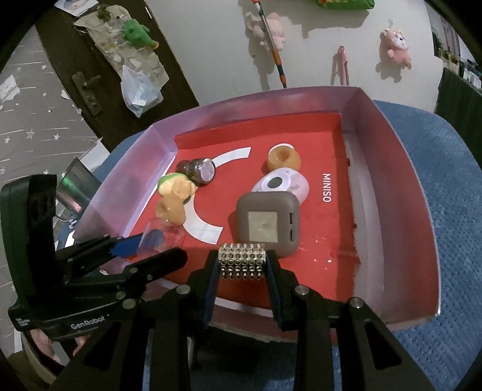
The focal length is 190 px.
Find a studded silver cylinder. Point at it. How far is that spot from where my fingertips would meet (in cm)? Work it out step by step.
Where the fingertips would meet: pixel (242, 259), depth ≈ 12.9 cm
Studded silver cylinder: pixel (243, 261), depth ≈ 11.2 cm
Forward = object depth - fingertip depth = 11.2 - 12.9 = -1.7 cm
Right of the fingertips ≈ 0.0 cm
Down from the fingertips ≈ -0.4 cm
Total distance = sqrt(forward^2 + right^2 + down^2) = sqrt((-1.7)^2 + 0.0^2 + (-0.4)^2) = 1.7 cm
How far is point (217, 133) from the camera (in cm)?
25.2
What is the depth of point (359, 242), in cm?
12.2
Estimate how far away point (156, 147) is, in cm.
28.1
